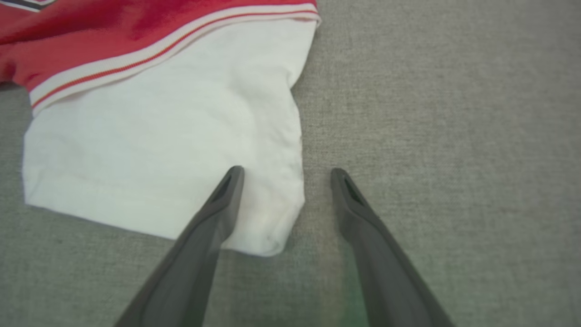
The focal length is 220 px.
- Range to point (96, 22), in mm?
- 118 mm
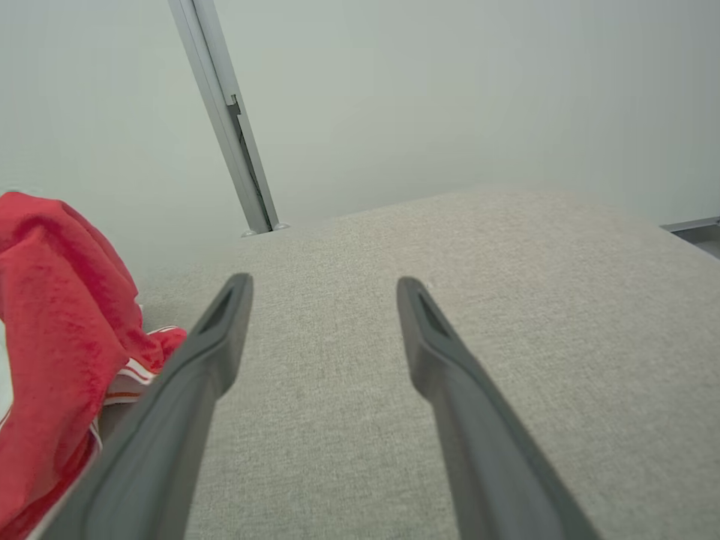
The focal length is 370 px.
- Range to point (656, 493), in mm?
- 165 mm
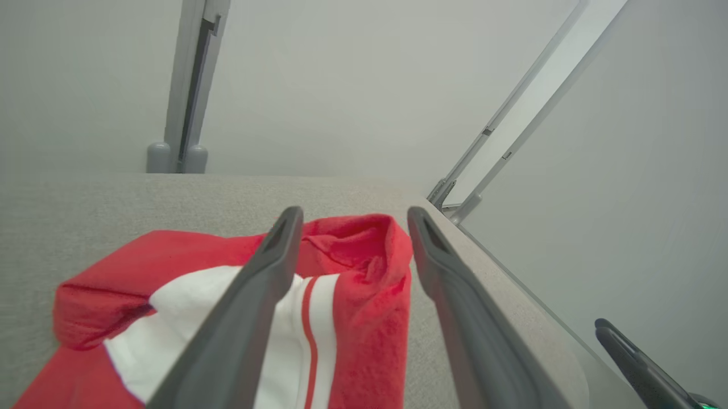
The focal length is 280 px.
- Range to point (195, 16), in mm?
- 443 mm
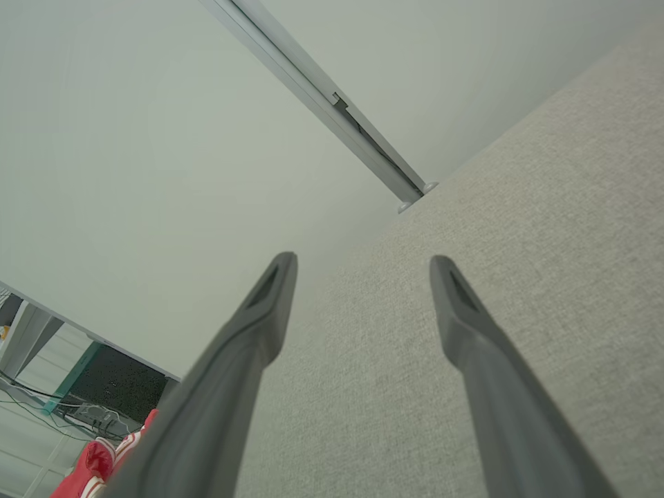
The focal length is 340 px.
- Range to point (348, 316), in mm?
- 336 mm
